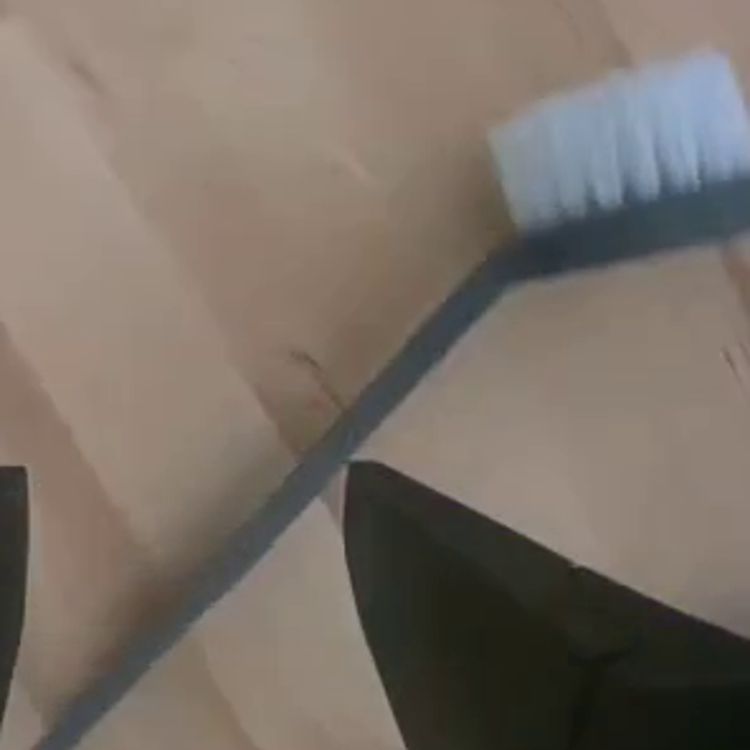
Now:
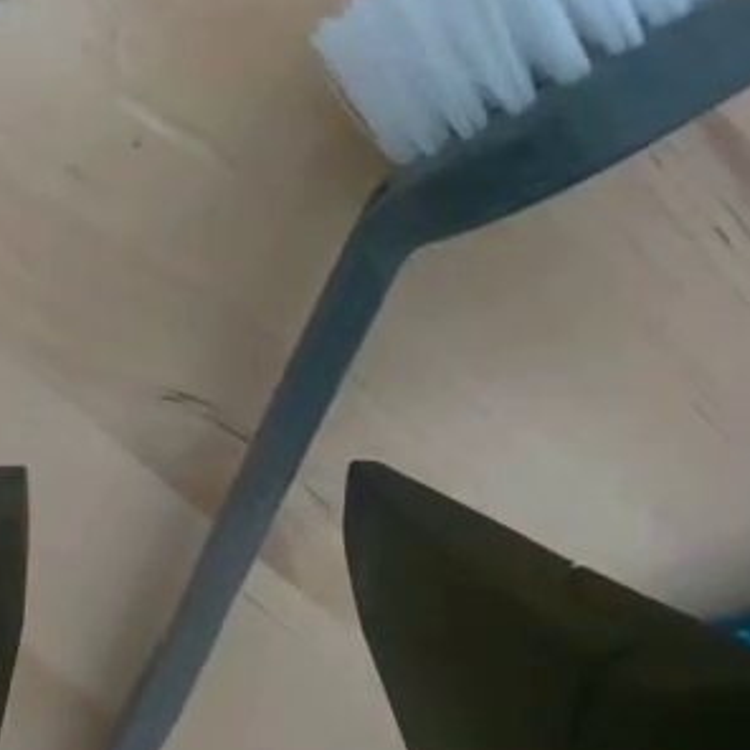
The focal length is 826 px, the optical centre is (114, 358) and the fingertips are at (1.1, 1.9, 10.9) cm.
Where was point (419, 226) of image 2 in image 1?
[522, 268]
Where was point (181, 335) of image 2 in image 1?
[319, 312]
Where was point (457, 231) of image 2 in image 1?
[547, 276]
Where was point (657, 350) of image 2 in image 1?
[661, 424]
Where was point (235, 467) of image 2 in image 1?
[327, 424]
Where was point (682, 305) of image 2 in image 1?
[692, 389]
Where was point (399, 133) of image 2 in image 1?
[525, 198]
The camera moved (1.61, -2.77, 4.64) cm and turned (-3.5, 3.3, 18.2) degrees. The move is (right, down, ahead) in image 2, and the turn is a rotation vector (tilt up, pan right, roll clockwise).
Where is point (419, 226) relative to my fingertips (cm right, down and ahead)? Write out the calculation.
Match in image 1: (522, 268)
Lens distortion: small
Without the rotation = (522, 268) rotated by (3.5, -3.3, -18.2) degrees = (415, 106)
Disparity in y = 106 − 226 = -120 px
Pixels from centre = 106 − 358 = -252 px
Depth = (focal length × move down − pixels from centre × move ahead) / disparity = (826 × (-2.77) − (-252) × 4.64) / (-120) = (-2288.02 − (-1169.28)) / (-120) = -1118.74 / (-120) = 9.3 cm
Right of the camera = (x − centre x) × depth / focal length = (419 − 114) × 9.3 / 826 = 3.4 cm
Down from the camera = (y − centre y) × depth / focal length = (226 − 358) × 9.3 / 826 = -1.5 cm
From the fingertips = (right, down, depth) − fingertips = (3.4, -1.5, 9.3) − (1.1, 1.9, 10.9) = (2.3, -3.4, -1.6) cm
If I closed now, would that point be between the fingertips? no
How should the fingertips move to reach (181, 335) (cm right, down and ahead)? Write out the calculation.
Match in image 1: (319, 312)
Lens distortion: small
Without the rotation = (319, 312) rotated by (3.5, -3.3, -18.2) degrees = (239, 209)
Disparity in y = 209 − 335 = -126 px
Pixels from centre = 209 − 358 = -149 px
Depth = (focal length × move down − pixels from centre × move ahead) / disparity = (826 × (-2.77) − (-149) × 4.64) / (-126) = (-2288.02 − (-691.36)) / (-126) = -1596.66 / (-126) = 12.7 cm
Right of the camera = (x − centre x) × depth / focal length = (181 − 114) × 12.7 / 826 = 1.0 cm
Down from the camera = (y − centre y) × depth / focal length = (335 − 358) × 12.7 / 826 = -0.4 cm
From the fingertips = (right, down, depth) − fingertips = (1.0, -0.4, 12.7) − (1.1, 1.9, 10.9) = (-0.1, -2.3, 1.8) cm
If I closed now, would that point be between the fingertips? no
